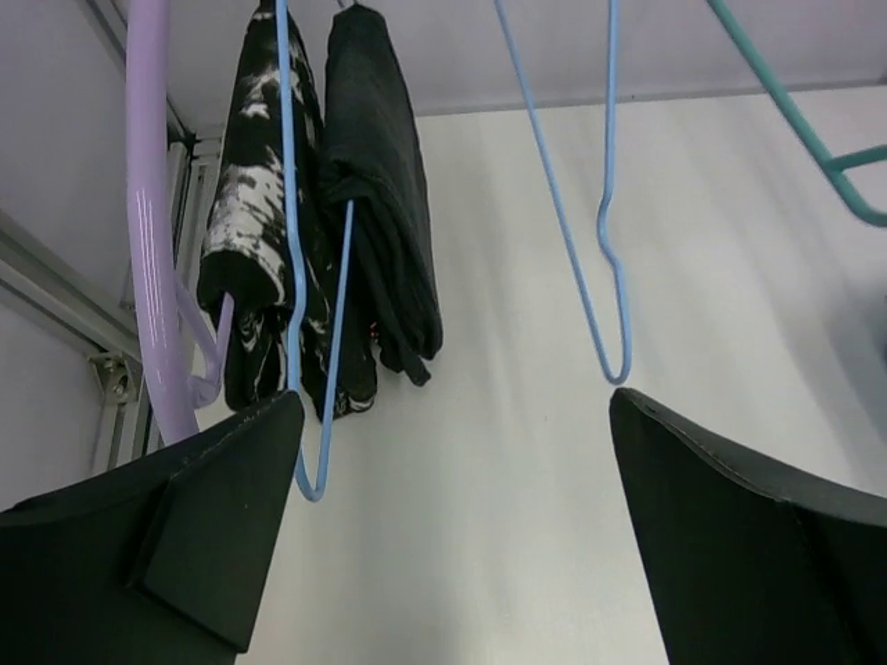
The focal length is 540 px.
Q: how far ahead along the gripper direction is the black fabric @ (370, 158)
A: About 19.5 cm.
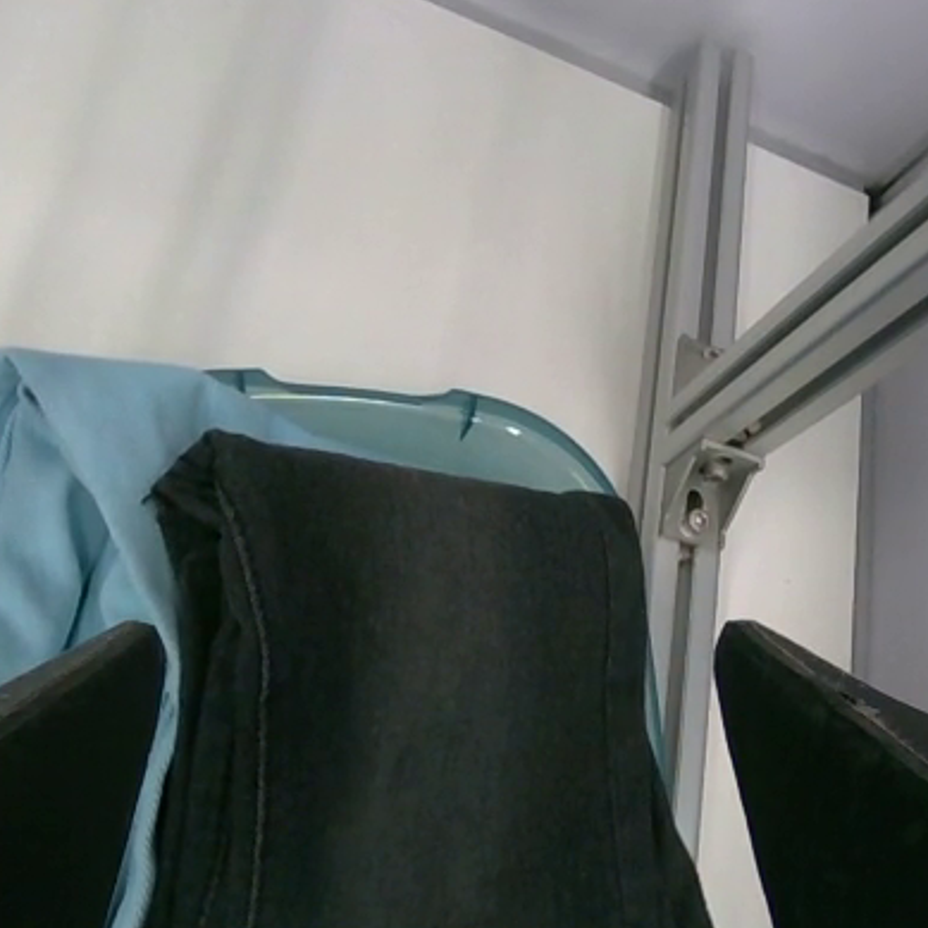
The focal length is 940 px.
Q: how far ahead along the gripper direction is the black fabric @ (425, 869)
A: About 2.8 cm.
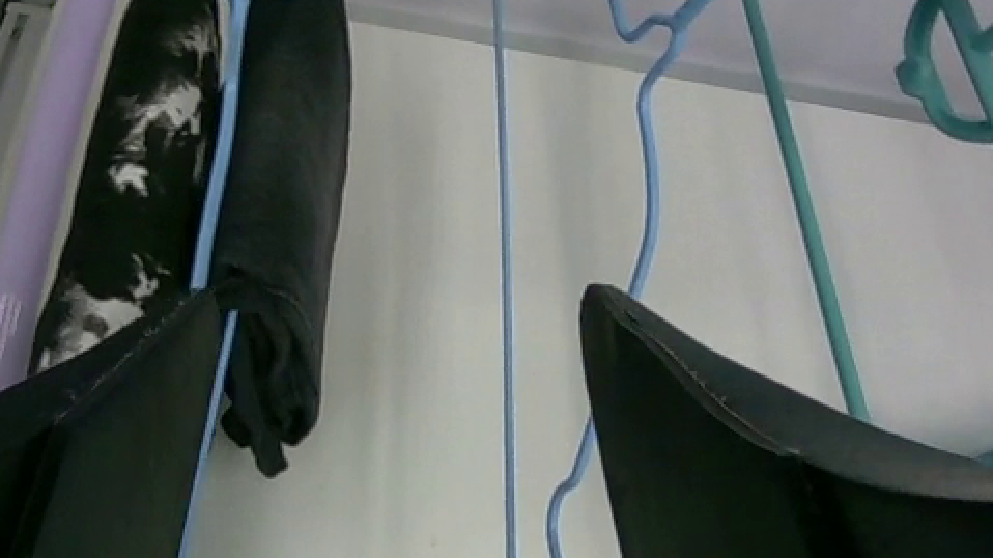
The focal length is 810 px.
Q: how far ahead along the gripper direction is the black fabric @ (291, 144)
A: About 17.2 cm.
